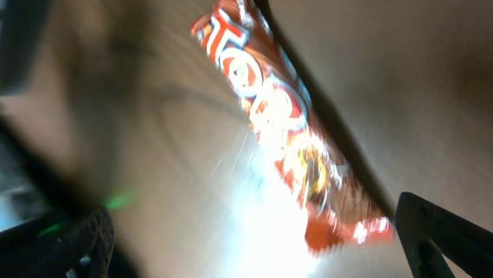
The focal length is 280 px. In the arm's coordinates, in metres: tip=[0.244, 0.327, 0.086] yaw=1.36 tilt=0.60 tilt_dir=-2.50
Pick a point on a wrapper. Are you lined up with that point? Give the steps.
Wrapper: at (231, 31)
Going straight down, the gripper lands at: (310, 174)
Offset right in the picture ≈ -0.045 m
Offset up in the picture ≈ 0.086 m
Picture right, in the arm's axes = (cos(yaw), sin(yaw)) = (cos(1.36), sin(1.36)) = (0.209, 0.978)
Picture up, in the arm's axes = (-sin(yaw), cos(yaw)) = (-0.978, 0.209)
Move = offset right · picture right + offset up · picture up = -0.045 · (0.209, 0.978) + 0.086 · (-0.978, 0.209) = (-0.094, -0.026) m
Goal = tip + move = (0.244, 0.327) + (-0.094, -0.026) = (0.150, 0.301) m
Distance to move = √((-0.094)² + (-0.026)²) = 0.098 m
Lined up (within 0.02 m)? 0.098 ≥ 0.02, so no
